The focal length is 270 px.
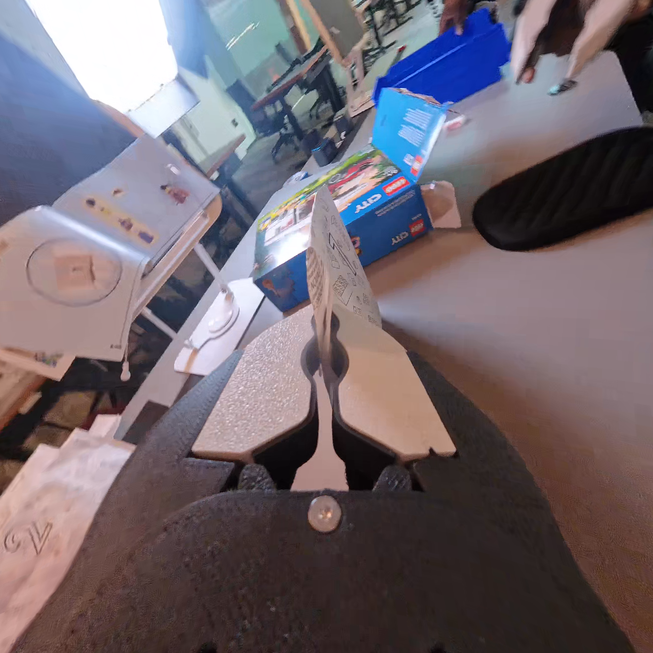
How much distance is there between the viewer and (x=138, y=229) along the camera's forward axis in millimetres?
390

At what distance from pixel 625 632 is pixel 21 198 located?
2.103 feet

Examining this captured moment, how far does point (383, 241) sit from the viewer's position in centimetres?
39.1

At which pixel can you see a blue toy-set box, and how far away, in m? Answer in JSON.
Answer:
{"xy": [353, 219], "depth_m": 0.366}

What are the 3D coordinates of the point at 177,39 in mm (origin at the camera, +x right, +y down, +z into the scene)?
(-319, -613, 585)

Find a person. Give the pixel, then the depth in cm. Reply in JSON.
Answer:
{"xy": [565, 42], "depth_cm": 29.9}

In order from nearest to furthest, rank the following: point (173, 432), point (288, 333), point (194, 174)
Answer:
point (173, 432)
point (288, 333)
point (194, 174)

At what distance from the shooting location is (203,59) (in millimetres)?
613

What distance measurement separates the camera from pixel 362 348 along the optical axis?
9.7cm

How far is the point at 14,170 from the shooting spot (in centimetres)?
33.5

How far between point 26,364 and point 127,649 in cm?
38.9

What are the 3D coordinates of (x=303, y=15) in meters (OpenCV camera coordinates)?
(-0.370, -5.082, 4.477)

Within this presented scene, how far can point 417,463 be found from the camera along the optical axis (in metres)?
0.062

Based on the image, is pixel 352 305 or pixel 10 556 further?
pixel 10 556

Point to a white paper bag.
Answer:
(335,261)

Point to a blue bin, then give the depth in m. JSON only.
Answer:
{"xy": [449, 60], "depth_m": 0.587}

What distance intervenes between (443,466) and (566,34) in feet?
1.545

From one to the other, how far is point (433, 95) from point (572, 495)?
0.810m

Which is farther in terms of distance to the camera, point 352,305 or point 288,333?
point 352,305

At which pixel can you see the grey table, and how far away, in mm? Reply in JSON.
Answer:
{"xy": [495, 353], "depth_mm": 252}

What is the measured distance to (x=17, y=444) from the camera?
3.901 ft

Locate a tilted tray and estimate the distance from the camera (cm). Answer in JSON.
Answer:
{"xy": [88, 254], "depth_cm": 32.0}

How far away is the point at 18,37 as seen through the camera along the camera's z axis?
405 millimetres
